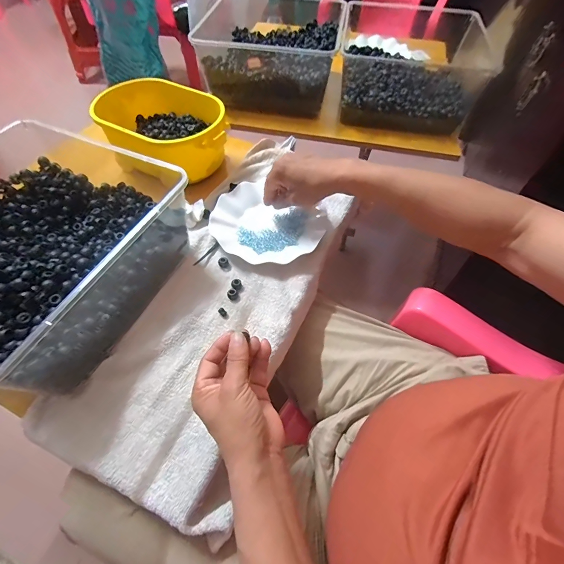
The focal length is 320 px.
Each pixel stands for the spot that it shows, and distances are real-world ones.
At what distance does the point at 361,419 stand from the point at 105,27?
171.2 centimetres

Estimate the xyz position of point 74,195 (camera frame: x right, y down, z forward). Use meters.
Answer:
(-0.317, -0.132, 0.492)

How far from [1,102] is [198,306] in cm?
238.0

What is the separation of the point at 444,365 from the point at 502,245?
6.75 inches

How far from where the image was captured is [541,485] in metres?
0.219

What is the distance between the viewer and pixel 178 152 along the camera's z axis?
1.715ft

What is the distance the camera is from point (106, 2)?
1161 millimetres

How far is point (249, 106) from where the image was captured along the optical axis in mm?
755

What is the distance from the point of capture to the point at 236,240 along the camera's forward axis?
0.512 meters

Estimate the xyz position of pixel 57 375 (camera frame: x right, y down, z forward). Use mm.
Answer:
(-239, 99, 343)

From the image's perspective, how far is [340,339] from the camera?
0.494 meters

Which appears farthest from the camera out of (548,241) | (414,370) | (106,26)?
(106,26)

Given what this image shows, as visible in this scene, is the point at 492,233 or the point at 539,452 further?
the point at 492,233

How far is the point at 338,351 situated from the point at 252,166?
38.8 centimetres

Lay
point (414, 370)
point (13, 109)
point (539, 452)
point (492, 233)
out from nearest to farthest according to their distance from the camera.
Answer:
point (539, 452)
point (492, 233)
point (414, 370)
point (13, 109)

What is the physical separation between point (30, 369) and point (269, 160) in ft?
1.677

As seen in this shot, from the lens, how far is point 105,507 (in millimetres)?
370

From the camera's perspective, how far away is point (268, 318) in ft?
1.471

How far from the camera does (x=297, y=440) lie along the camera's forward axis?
1.785 ft

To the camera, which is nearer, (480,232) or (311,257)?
(480,232)

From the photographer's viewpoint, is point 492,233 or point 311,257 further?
point 311,257

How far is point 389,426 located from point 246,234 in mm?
340

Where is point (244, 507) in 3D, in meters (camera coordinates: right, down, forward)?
(-0.032, 0.189, 0.270)
